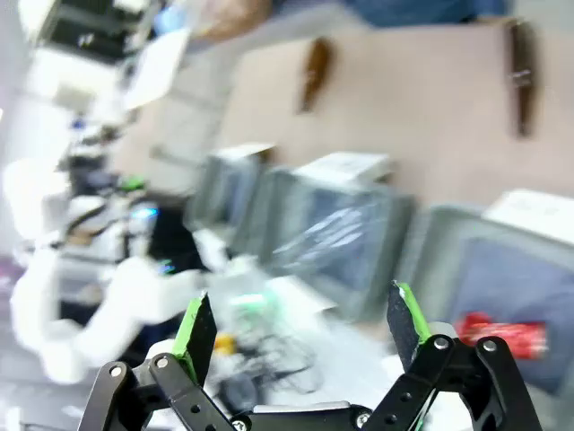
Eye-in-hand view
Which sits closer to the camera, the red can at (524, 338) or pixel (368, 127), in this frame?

The red can at (524, 338).

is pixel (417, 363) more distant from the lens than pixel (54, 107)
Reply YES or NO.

NO.

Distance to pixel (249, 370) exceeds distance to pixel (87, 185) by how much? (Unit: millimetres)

361 millimeters.

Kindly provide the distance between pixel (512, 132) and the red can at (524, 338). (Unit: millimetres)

290 millimeters.

